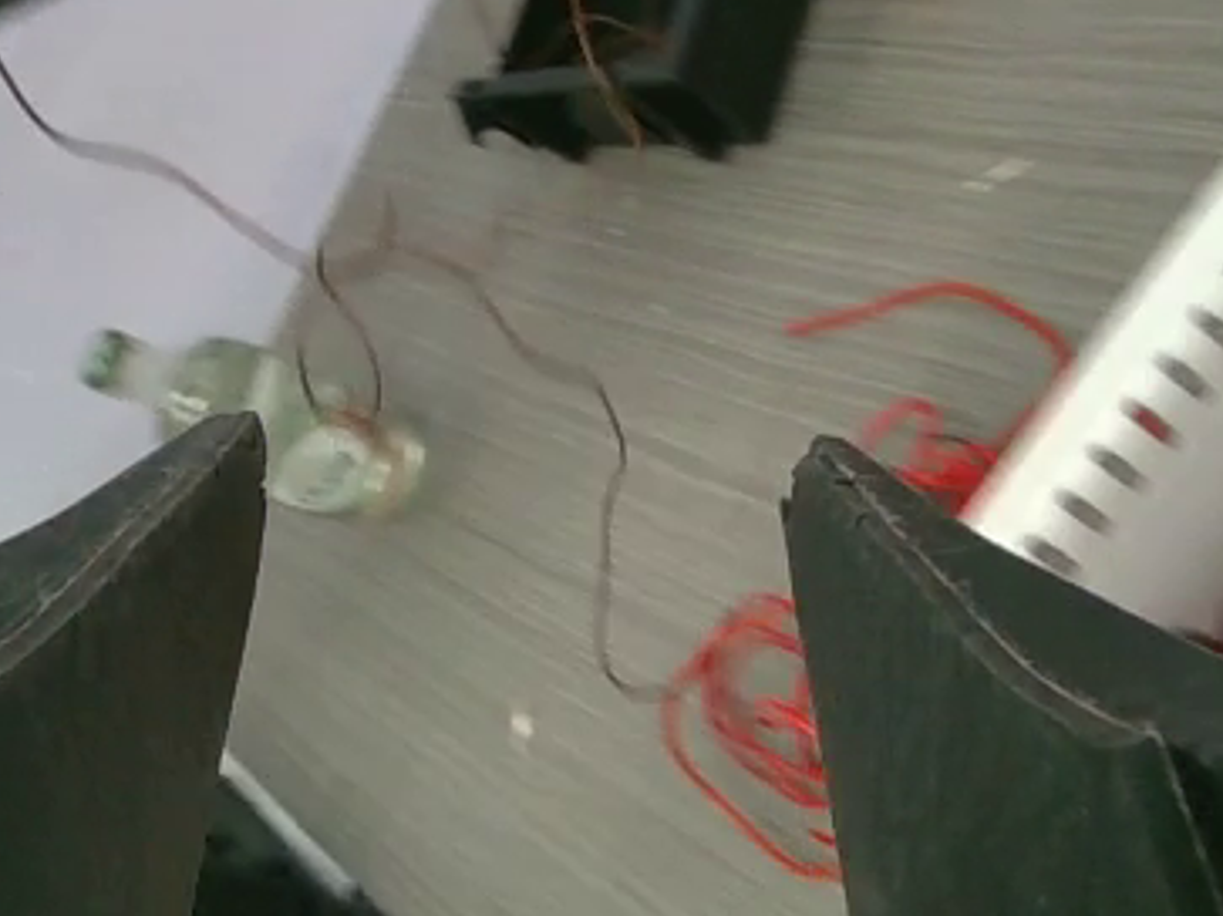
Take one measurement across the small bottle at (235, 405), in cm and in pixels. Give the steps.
Real span: about 16.8 cm
Endpoints: (98, 333), (408, 497)
Apparent span = sqrt((408 - 98)^2 + (497 - 333)^2) = 351 px
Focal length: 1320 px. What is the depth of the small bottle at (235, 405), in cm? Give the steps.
Distance from the camera = focal length * real span / apparent span = 1320 * 16.8 / 351 = 63.2 cm
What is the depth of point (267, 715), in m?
0.661
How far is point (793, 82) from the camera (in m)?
0.584
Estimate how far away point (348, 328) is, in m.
0.744
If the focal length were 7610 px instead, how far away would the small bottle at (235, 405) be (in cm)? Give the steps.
Distance from the camera = focal length * real span / apparent span = 7610 * 16.8 / 351 = 364.2 cm
